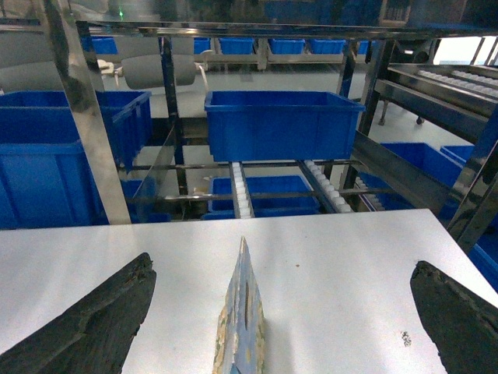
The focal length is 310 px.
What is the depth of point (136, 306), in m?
0.087
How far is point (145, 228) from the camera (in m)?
0.515
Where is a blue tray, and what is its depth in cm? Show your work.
Pixel: (306, 128)
Edge pixels: (208, 126), (355, 126)
Size in the image = 355 - 208 = 147 px
True size ≈ 43.4 cm
Distance from the camera = focal length * true size / size in the image = 310 * 43.4 / 147 = 91.5 cm
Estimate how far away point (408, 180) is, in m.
0.813
